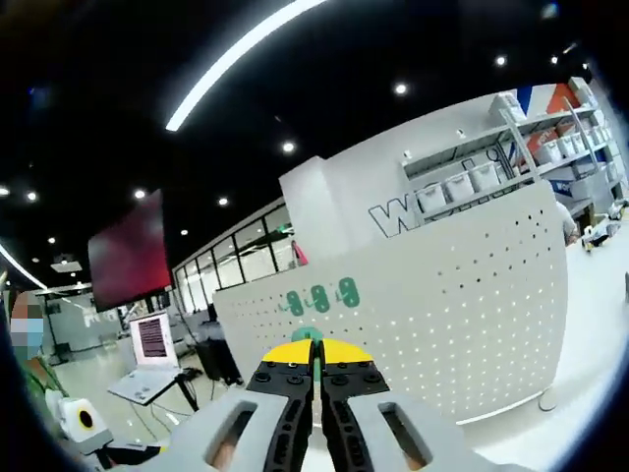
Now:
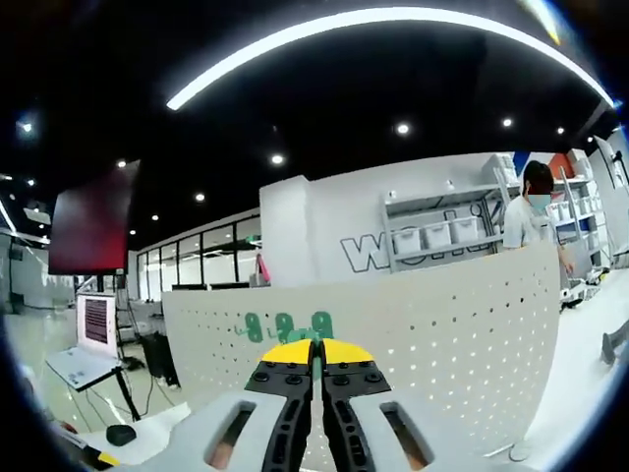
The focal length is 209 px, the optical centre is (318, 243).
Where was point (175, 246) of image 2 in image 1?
[210, 253]
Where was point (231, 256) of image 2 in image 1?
[266, 249]
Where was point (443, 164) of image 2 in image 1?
[450, 115]
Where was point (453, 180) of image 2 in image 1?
[463, 129]
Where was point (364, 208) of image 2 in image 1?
[384, 174]
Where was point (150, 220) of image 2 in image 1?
[181, 236]
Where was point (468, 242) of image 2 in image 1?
[490, 189]
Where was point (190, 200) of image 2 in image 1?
[215, 206]
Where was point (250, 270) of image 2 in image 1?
[287, 258]
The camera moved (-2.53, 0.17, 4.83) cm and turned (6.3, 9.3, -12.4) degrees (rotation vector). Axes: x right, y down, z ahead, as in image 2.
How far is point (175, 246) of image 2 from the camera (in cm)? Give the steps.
In image 1: (210, 253)
Lens distortion: too large to triangulate
Depth by eye ≈ 454.0 cm
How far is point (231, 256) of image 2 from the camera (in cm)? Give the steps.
In image 1: (266, 249)
Lens distortion: small
Without the rotation = (266, 249) rotated by (-6.3, -9.3, 12.4) degrees = (225, 257)
Parallax in x = 225 − 231 = -6 px, too small to triangulate
Depth by eye ≈ 388.6 cm
